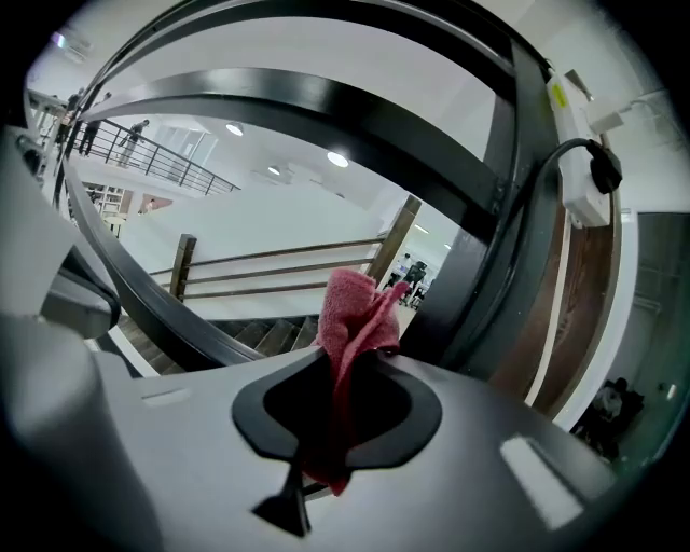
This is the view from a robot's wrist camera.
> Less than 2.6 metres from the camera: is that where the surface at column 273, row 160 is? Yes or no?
no
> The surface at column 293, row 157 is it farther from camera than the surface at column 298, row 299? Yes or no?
yes
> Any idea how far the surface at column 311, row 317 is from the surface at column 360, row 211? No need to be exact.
approx. 1.0 metres
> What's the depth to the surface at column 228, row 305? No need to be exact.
approx. 1.4 metres
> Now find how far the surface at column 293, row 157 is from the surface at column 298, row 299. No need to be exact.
approx. 5.7 metres
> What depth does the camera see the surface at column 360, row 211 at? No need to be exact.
approx. 1.3 metres
